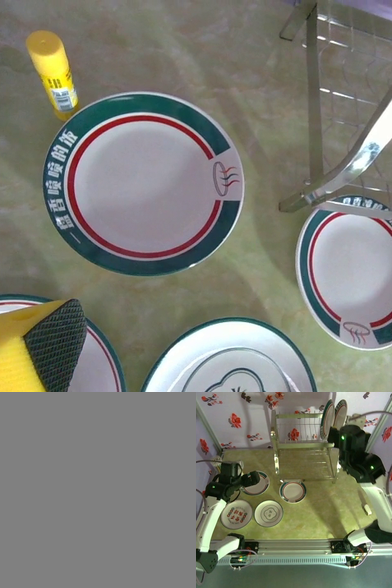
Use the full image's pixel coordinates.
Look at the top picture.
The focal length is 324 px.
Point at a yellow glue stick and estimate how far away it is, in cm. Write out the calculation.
Position in the image: (52, 69)
Opposite edges: (41, 79), (69, 67)
Size in pixels = √((69 − 41)² + (79 − 67)²) = 30 px
Actual size ≈ 2.7 cm
Distance = focal length × actual size / size in pixels = 324 × 2.7 / 30 = 29.2 cm
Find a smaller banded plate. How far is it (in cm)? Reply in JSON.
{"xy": [359, 275], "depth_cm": 39.5}
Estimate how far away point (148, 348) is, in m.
0.31
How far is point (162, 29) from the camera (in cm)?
41.5
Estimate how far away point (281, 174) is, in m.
0.41
